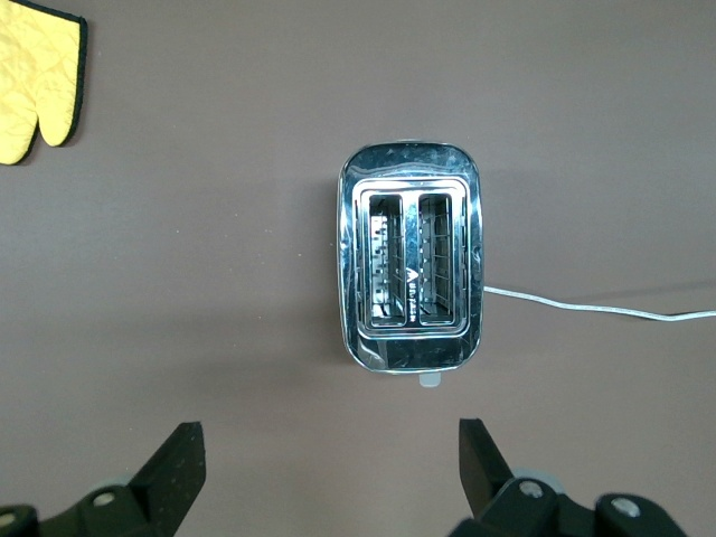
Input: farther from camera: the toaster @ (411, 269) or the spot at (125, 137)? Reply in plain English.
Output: Looks like the spot at (125, 137).
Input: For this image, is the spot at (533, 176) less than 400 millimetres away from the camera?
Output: nope
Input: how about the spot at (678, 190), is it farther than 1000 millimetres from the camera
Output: nope
